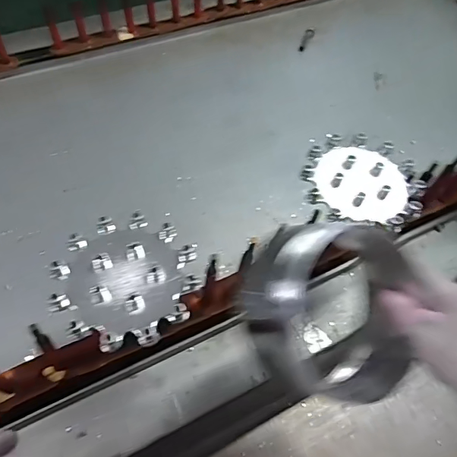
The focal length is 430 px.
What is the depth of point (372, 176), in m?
0.534
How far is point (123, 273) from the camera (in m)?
0.437
